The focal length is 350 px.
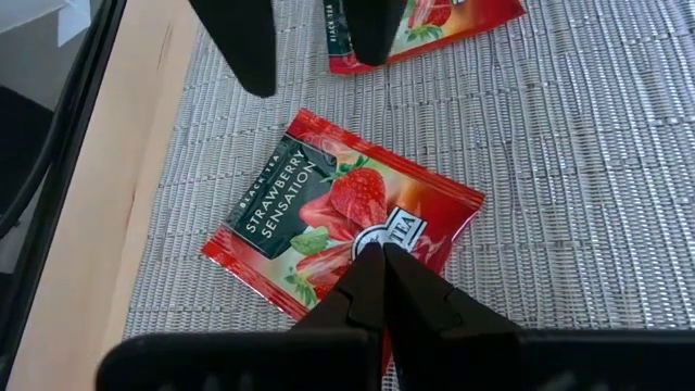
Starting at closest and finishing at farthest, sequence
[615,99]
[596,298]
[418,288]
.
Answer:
[418,288]
[596,298]
[615,99]

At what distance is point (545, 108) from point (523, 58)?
1.19 inches

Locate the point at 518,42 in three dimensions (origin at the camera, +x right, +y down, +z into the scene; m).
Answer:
(0.084, -0.078, 0.179)

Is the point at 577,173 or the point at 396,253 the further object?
the point at 577,173

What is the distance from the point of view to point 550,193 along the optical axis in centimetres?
15.2

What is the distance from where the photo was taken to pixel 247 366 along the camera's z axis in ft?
0.11

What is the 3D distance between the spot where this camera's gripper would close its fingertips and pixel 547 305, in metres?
0.08

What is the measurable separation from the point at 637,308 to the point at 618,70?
0.11 metres

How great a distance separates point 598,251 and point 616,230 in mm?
11

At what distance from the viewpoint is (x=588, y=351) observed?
0.114ft

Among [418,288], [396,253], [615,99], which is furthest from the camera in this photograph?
[615,99]

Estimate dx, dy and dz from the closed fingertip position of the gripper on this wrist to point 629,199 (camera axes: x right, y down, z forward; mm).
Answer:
(103, -17, 34)

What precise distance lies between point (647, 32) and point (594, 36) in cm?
2.1

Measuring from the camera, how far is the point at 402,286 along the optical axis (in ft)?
0.25

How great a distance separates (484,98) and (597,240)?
0.08 meters

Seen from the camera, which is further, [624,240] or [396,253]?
[624,240]

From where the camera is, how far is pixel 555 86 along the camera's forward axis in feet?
0.55

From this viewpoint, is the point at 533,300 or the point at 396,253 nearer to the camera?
the point at 396,253

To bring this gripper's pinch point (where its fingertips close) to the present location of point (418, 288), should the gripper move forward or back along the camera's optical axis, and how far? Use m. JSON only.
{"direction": "back", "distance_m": 0.036}

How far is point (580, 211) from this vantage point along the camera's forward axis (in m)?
0.15

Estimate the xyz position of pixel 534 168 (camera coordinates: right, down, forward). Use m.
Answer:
(0.082, -0.012, 0.157)

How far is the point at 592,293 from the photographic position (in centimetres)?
13.7

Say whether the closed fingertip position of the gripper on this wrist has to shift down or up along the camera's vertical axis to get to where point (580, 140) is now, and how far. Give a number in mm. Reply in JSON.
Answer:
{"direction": "up", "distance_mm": 43}

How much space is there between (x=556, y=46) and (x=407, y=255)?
5.81 inches

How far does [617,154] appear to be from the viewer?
149 mm

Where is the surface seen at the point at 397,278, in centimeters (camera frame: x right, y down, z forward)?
(1.0, 1.9, 8.0)

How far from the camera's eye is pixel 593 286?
0.14 meters
